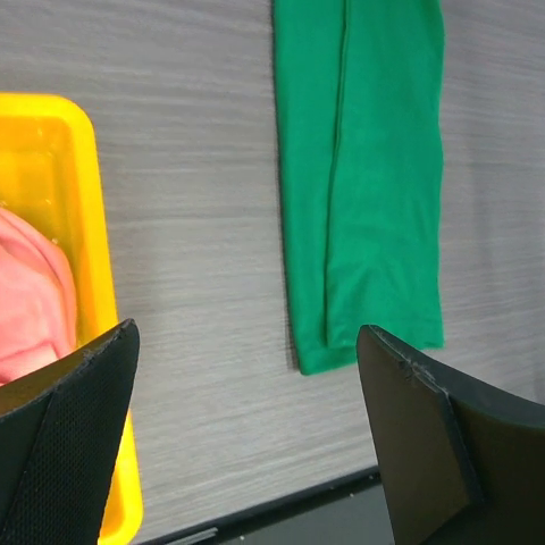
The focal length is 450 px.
If the camera were level and pointing due north, would the yellow tray at [22, 150] be toward the west or east?
=> west
For a person standing where the camera is and facing the same way, which hand, left or right, is farther from the green cloth at [357, 61]?
=> left
